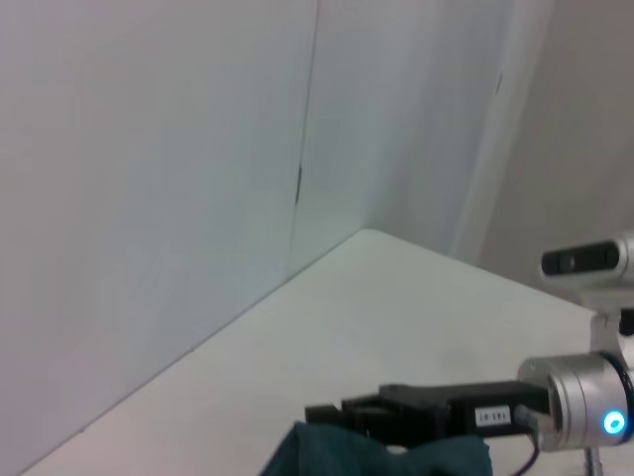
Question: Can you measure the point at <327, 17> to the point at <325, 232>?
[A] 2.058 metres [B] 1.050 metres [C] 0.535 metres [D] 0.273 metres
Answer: D

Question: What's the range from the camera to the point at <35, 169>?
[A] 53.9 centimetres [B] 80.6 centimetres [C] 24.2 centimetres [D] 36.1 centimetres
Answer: D

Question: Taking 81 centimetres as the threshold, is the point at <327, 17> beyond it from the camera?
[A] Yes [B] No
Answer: B

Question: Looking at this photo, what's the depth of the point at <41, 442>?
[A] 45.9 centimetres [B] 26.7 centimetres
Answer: A

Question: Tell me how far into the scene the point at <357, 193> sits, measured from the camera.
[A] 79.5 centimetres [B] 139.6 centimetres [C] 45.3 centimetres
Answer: A

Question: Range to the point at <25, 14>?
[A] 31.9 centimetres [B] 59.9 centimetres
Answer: A

